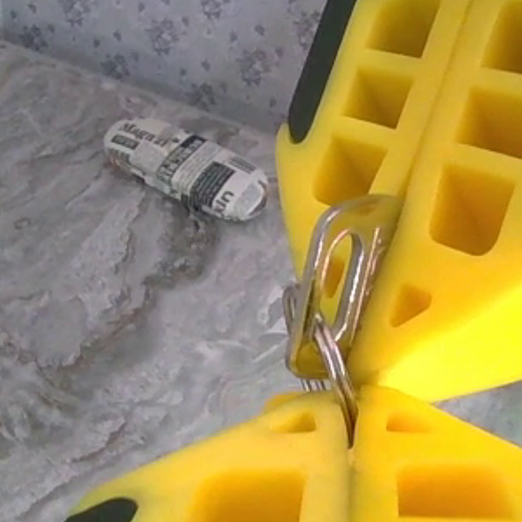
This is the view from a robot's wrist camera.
1. To place the small crumpled black-and-white wrapper at (x=187, y=167) at the flat silvery key at (x=357, y=247), which direction across the image would it travel, left or right?
right
2. Is the 0.15 m opening of the gripper too small for the small crumpled black-and-white wrapper at (x=187, y=167)? True or false?
false
3. Assuming the small crumpled black-and-white wrapper at (x=187, y=167) stays put, should the flat silvery key at (x=357, y=247) be carried down or up in the picture to reach it?
up
4. With respect to the small crumpled black-and-white wrapper at (x=187, y=167), where is the flat silvery key at (x=357, y=247) in depth from the camera: closer or farther?
closer
